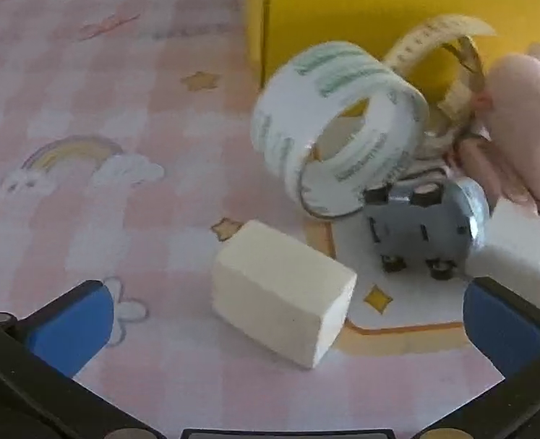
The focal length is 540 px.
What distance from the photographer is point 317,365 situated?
22.9cm

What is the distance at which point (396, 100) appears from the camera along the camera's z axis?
278 millimetres

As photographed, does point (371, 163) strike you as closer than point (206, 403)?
No

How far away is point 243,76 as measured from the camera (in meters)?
0.383

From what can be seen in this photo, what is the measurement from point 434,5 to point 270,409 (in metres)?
0.243

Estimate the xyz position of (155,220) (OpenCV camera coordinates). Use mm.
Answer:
(-61, 1, 284)

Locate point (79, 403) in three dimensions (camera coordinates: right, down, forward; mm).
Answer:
(-27, 27, 72)

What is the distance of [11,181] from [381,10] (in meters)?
0.243

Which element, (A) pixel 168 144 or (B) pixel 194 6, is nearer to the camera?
(A) pixel 168 144

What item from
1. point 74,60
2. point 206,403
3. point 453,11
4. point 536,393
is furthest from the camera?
point 74,60

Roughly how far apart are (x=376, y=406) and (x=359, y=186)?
0.427ft

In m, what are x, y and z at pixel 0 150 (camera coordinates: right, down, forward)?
(-0.174, -0.040, 0.315)

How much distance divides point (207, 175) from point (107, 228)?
0.067m

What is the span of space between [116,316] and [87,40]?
27.3cm

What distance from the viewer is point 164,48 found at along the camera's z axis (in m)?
0.407

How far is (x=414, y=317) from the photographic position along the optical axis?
0.247 meters

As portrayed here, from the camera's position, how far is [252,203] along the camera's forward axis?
0.970 feet

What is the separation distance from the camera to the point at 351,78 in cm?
23.8

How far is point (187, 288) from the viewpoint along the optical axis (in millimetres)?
255

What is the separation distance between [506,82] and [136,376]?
25.4 cm

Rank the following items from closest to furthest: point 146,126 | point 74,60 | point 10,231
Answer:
point 10,231 → point 146,126 → point 74,60

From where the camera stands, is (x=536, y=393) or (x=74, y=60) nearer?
(x=536, y=393)

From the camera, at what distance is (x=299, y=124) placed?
240 millimetres
